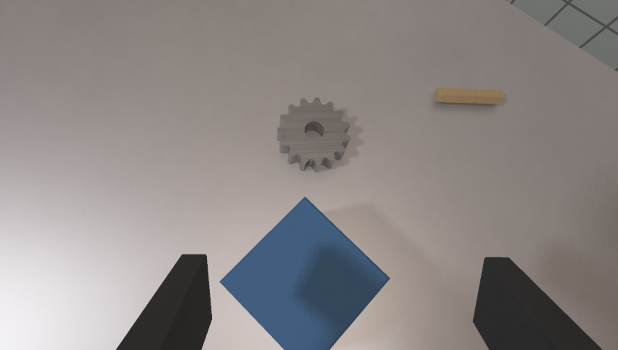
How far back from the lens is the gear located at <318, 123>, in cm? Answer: 20.4 cm or so.
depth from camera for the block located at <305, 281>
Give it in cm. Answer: Around 14.5 cm.
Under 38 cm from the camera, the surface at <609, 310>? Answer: Yes
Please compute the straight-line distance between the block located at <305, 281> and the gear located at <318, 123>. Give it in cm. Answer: I get 8.9 cm.
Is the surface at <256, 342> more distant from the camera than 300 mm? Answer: No
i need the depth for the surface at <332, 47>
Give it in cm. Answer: Roughly 23.0 cm.
